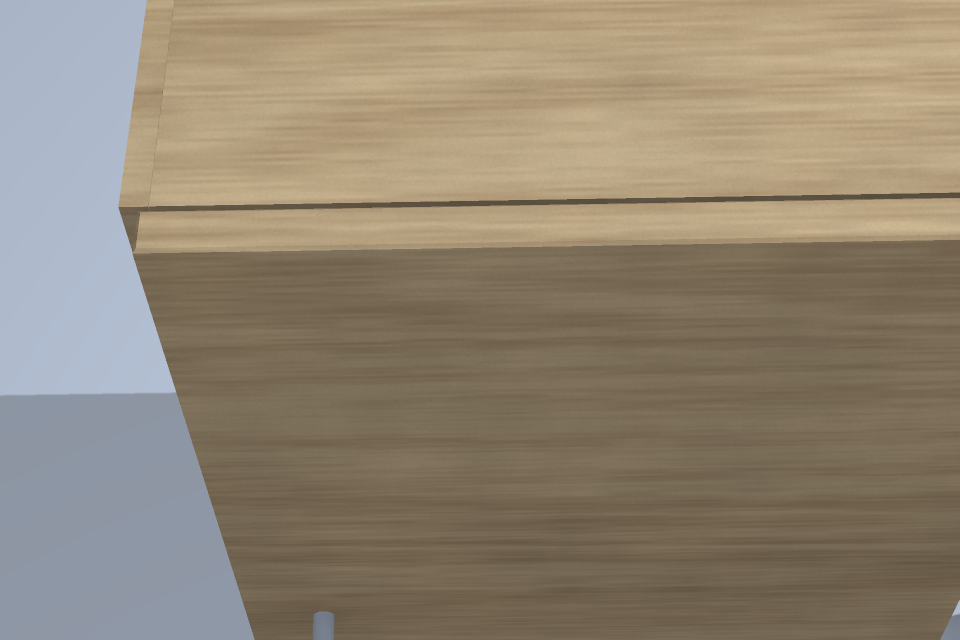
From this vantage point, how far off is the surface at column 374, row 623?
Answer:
26.3 inches
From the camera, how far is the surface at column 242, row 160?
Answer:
19.1 inches
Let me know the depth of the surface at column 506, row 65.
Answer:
19.7 inches
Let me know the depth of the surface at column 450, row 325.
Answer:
19.6 inches
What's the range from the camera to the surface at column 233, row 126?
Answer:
19.3 inches
